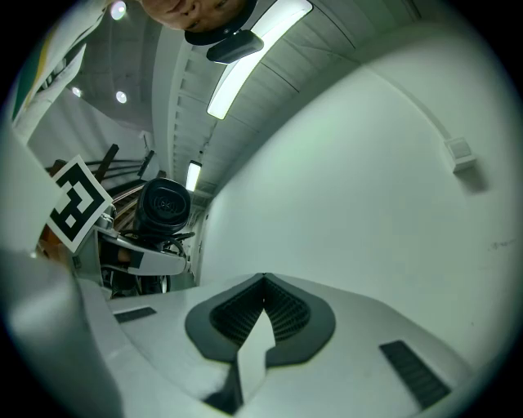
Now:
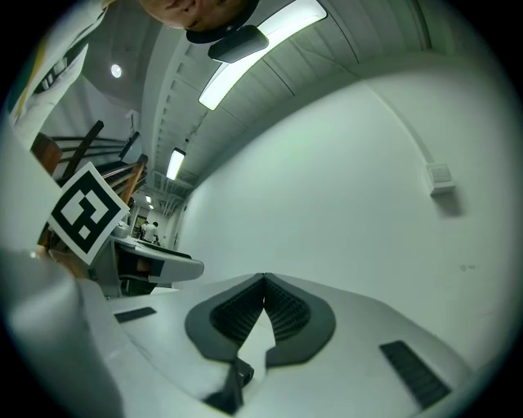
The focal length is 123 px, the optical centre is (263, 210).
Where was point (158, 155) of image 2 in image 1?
[176, 169]
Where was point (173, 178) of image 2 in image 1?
[192, 189]
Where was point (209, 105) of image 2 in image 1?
[218, 115]
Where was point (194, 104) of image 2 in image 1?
[202, 116]
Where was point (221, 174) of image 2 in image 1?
[238, 180]
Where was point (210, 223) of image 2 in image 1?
[233, 228]
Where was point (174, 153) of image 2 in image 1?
[190, 165]
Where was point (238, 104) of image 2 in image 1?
[245, 109]
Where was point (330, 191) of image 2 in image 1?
[352, 182]
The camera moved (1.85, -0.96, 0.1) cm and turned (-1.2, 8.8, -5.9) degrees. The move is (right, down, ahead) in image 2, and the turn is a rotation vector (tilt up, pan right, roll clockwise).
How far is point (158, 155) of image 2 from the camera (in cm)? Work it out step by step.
Match in image 1: (176, 169)
Lens distortion: too large to triangulate
Depth by eye ≈ 209.9 cm
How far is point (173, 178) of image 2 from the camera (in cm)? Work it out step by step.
Match in image 1: (192, 189)
Lens distortion: too large to triangulate
Depth by eye ≈ 224.3 cm
